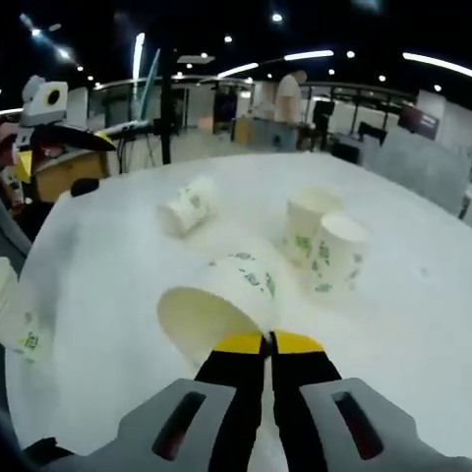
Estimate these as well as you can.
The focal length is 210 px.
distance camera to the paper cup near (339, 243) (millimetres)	177
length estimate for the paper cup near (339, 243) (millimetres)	82
